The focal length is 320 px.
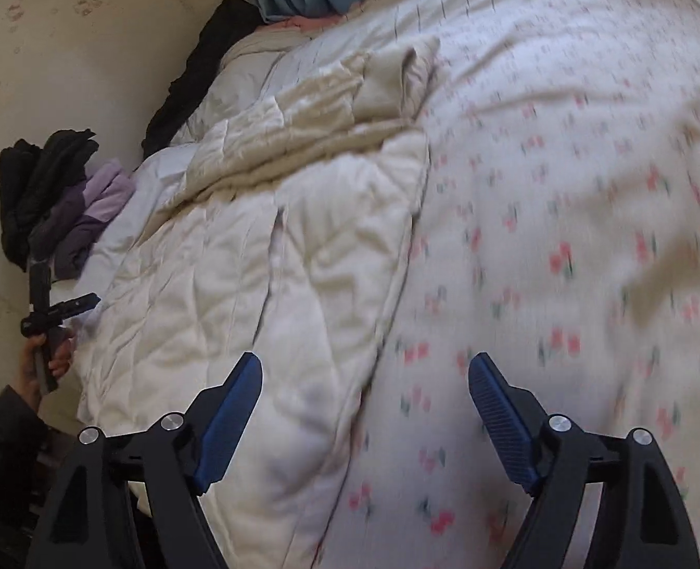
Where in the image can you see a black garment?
[198,70]

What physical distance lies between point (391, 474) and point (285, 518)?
0.199ft

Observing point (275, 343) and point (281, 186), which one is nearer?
point (275, 343)

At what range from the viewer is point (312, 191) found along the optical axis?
0.814 ft

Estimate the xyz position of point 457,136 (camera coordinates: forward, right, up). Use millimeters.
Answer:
(227, 85, 118)

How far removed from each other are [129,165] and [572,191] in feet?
3.845

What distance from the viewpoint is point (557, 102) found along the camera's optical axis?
0.184 metres

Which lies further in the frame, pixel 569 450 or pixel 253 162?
pixel 253 162

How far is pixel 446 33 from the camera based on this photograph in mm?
394

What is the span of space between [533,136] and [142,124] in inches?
46.94

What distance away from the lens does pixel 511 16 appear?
12.09 inches

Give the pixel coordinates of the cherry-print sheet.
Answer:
[598,245]

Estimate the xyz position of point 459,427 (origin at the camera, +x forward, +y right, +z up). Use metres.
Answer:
(0.123, 0.046, -0.062)

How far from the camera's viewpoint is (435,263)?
0.590 feet

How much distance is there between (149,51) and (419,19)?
3.411ft

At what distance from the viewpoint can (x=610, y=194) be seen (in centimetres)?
12.7

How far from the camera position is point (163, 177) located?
63.1 centimetres

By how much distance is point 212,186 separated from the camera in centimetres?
40.1

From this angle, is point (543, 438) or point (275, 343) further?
point (275, 343)
